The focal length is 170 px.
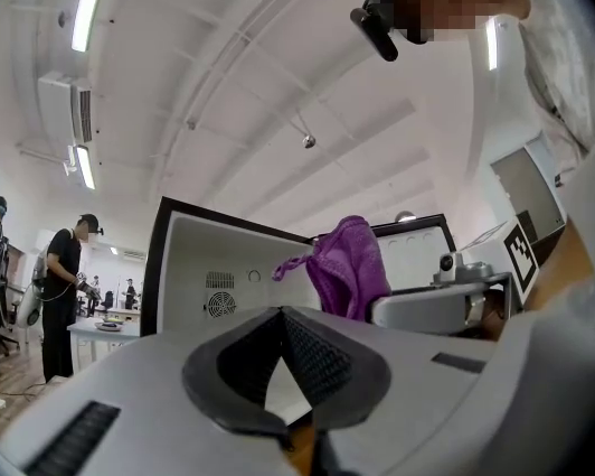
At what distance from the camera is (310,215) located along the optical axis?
199.44 inches

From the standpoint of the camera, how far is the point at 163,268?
0.682 feet

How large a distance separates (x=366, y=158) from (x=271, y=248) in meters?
3.631

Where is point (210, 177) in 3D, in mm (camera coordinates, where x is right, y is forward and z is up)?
(-1926, 3306, 1336)

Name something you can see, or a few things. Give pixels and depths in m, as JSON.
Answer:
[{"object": "cloth", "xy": [351, 264], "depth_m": 0.147}, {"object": "fridge", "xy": [224, 282], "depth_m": 0.485}]

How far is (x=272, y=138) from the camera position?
2652mm

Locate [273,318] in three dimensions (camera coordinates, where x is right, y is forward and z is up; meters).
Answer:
(-0.015, 0.103, -0.052)

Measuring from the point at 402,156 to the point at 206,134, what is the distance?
13.136ft

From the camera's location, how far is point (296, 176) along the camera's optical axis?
3652 mm

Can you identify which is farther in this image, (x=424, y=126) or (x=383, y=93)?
(x=424, y=126)

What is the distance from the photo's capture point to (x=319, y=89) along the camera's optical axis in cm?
195.4

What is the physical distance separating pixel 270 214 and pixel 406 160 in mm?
3820

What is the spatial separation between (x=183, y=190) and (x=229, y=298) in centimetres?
420.7

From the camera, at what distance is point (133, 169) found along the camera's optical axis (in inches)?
95.17

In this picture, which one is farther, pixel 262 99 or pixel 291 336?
pixel 262 99

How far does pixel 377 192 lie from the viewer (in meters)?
4.257

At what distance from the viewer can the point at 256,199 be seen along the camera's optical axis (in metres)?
4.319

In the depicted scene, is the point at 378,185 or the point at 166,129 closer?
the point at 166,129
